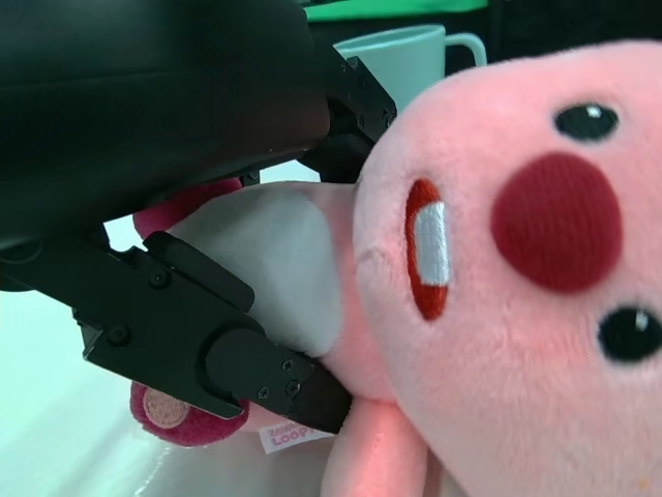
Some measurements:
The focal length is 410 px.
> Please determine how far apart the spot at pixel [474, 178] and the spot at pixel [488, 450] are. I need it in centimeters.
Just about 4.6 centimeters.
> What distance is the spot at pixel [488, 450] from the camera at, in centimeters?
The depth is 6.8 centimeters.
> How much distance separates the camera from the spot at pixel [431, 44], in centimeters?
That's 23.9 centimeters.
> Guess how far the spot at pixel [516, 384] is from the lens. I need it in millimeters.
64 millimeters, roughly.
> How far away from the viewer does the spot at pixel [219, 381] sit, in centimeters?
Close to 8.6 centimeters.
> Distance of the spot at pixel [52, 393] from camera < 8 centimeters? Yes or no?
no
